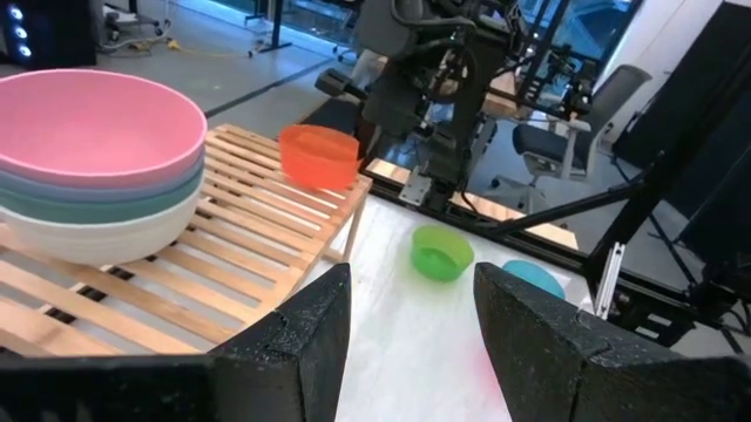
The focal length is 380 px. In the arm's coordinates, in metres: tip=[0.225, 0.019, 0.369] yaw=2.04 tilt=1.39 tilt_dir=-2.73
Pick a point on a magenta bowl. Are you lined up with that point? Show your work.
Magenta bowl: at (102, 129)
Going straight down, the gripper lands: below the picture
Gap right in the picture ≈ -0.234 m
Gap up in the picture ≈ 0.237 m
Picture right, in the arm's axes = (cos(yaw), sin(yaw)) = (cos(2.04), sin(2.04)) = (-0.452, 0.892)
Picture up, in the arm's axes = (-sin(yaw), cos(yaw)) = (-0.892, -0.452)
Move = gap right * picture right + gap up * picture up = -0.234 * (-0.452, 0.892) + 0.237 * (-0.892, -0.452) = (-0.106, -0.316) m
Goal = tip + move = (0.225, 0.019) + (-0.106, -0.316) = (0.119, -0.297) m
Distance to move = sqrt((-0.106)^2 + (-0.316)^2) = 0.333 m
Lined up (within 0.02 m)? 0.333 >= 0.02, so no
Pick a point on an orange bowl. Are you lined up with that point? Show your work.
Orange bowl: at (317, 148)
Going straight down, the gripper lands: below the picture
Gap right in the picture ≈ -0.059 m
Gap up in the picture ≈ 0.408 m
Picture right, in the arm's axes = (cos(yaw), sin(yaw)) = (cos(2.04), sin(2.04)) = (-0.452, 0.892)
Picture up, in the arm's axes = (-sin(yaw), cos(yaw)) = (-0.892, -0.452)
Move = gap right * picture right + gap up * picture up = -0.059 * (-0.452, 0.892) + 0.408 * (-0.892, -0.452) = (-0.337, -0.237) m
Goal = tip + move = (0.225, 0.019) + (-0.337, -0.237) = (-0.112, -0.218) m
Distance to move = sqrt((-0.337)^2 + (-0.237)^2) = 0.412 m
Lined up (within 0.02 m)? 0.412 >= 0.02, so no
